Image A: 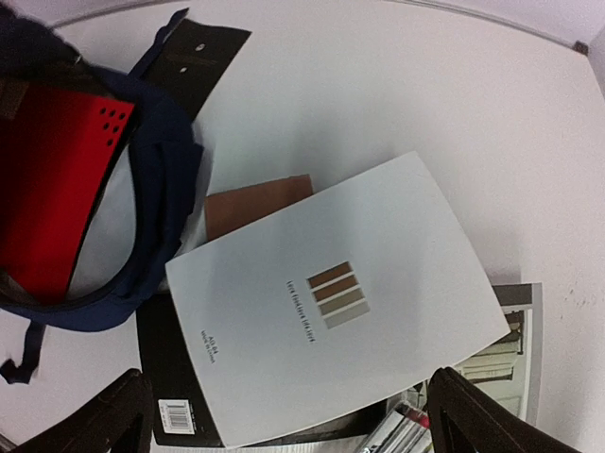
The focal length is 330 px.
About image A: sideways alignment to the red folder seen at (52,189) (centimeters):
26.9 left
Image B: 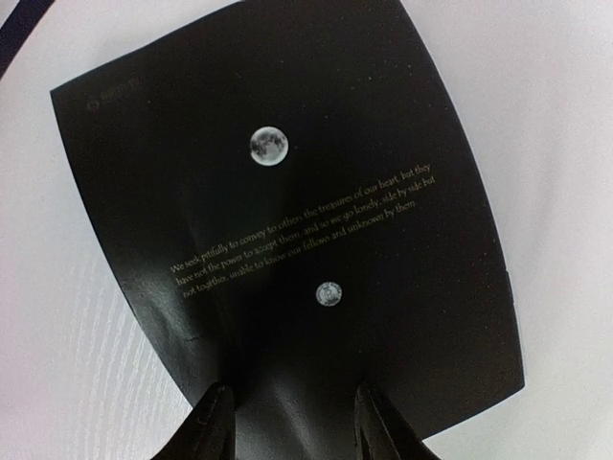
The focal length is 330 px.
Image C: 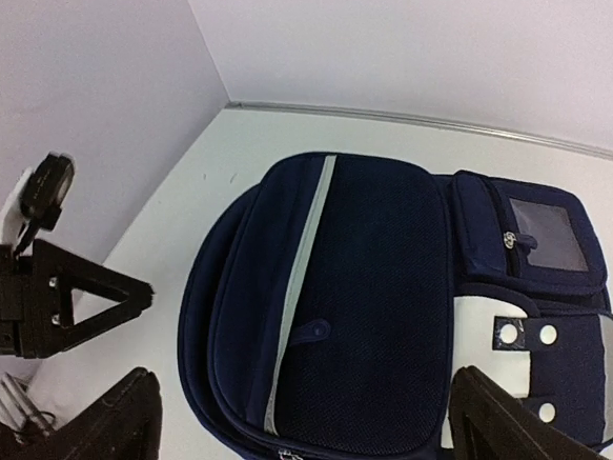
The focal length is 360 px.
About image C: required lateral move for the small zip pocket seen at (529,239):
right
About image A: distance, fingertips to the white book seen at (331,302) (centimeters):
12.5
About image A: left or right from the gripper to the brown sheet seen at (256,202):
left
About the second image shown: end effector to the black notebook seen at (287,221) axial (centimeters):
1.9
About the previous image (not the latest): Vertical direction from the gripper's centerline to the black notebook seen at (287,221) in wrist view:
up
